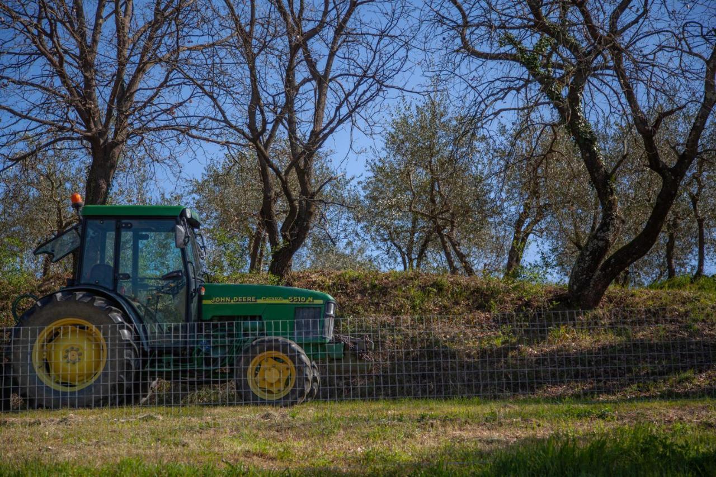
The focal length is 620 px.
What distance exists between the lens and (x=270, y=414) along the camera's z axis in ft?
21.8

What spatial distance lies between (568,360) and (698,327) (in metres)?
2.46

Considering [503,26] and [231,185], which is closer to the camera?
[503,26]

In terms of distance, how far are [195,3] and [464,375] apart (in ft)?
27.4

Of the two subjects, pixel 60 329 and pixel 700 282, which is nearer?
pixel 60 329

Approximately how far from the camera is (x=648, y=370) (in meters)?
9.42

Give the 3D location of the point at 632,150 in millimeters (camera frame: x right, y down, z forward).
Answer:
(7333, -2362, 16516)

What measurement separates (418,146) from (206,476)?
15.7m

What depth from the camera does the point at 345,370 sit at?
31.3 ft

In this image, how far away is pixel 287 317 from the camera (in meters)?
8.52

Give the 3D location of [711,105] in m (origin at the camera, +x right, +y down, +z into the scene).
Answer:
(5.49, -2.06, 9.59)

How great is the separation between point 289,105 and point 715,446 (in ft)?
31.0

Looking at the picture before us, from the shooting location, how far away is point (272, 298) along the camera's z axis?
8.55 metres

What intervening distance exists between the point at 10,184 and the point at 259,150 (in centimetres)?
824

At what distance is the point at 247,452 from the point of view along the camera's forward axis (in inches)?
198

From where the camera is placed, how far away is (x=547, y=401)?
8312 millimetres

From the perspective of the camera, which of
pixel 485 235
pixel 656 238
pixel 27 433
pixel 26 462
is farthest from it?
pixel 485 235

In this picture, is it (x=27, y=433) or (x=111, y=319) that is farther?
(x=111, y=319)

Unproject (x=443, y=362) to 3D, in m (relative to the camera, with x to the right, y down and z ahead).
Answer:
(1.38, 1.99, 9.96)

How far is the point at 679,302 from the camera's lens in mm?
13094

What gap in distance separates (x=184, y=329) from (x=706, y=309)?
9.55m

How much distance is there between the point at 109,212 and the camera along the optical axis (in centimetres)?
815

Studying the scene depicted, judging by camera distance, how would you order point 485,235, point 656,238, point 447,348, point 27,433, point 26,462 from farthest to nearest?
point 485,235 > point 656,238 > point 447,348 > point 27,433 > point 26,462
